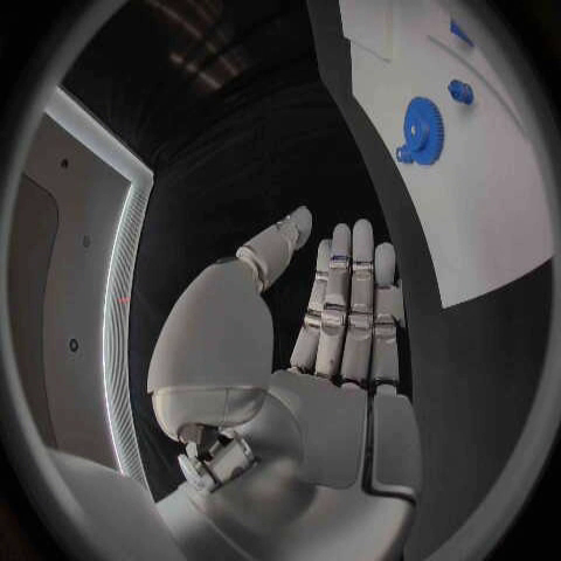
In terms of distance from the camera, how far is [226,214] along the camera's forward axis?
78.6 cm

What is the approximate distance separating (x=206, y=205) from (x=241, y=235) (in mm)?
337

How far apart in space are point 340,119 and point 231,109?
0.80 m

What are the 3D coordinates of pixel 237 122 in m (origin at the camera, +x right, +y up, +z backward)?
(-0.314, 0.880, -0.871)

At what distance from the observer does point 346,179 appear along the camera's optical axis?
604mm

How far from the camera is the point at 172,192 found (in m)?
1.00

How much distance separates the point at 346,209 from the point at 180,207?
1046 mm

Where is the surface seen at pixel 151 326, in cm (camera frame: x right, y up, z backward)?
(-97.2, -27.3, -91.6)

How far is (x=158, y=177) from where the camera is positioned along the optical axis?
1137 mm

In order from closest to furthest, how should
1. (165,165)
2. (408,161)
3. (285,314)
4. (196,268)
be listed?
1. (408,161)
2. (285,314)
3. (196,268)
4. (165,165)

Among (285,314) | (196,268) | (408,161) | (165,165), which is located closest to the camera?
(408,161)

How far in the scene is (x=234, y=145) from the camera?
33.29 inches

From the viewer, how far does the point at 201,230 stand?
2.724ft

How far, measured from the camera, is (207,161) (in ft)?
2.97

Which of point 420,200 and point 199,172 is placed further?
point 199,172

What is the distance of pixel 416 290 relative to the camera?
21.1 centimetres

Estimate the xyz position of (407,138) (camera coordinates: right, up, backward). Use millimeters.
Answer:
(140, 128, -119)

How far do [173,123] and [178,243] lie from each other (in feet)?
2.86

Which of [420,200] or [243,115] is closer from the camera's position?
[420,200]

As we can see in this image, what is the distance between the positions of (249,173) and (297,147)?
0.901 ft

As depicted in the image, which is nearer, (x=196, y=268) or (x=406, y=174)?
(x=406, y=174)

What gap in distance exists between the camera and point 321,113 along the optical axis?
690 millimetres

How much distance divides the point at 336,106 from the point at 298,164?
1.316 feet
